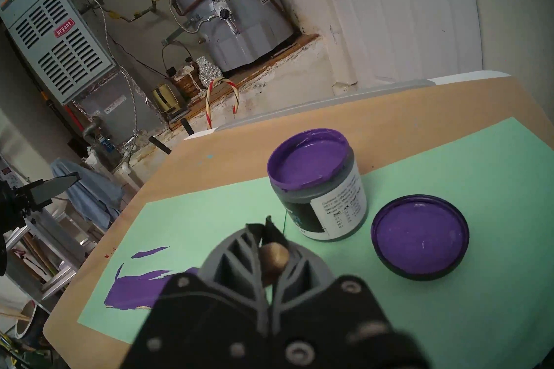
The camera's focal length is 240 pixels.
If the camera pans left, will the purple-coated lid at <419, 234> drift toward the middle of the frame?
No.

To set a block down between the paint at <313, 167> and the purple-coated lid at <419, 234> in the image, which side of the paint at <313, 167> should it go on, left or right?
Right.

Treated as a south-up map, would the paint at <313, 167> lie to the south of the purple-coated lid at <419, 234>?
Yes.

